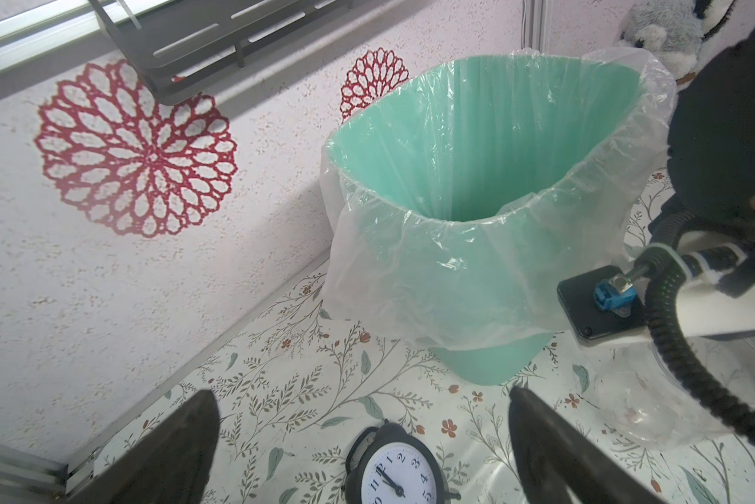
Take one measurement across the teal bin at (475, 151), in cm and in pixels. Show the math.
Actual size ~ 27.8 cm
Edge pixels: (407, 340), (542, 54)
Size in the image = sqrt((542 - 407)**2 + (340 - 54)**2) = 316 px
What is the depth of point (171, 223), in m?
0.411
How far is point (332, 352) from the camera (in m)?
0.436
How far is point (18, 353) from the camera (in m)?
0.363
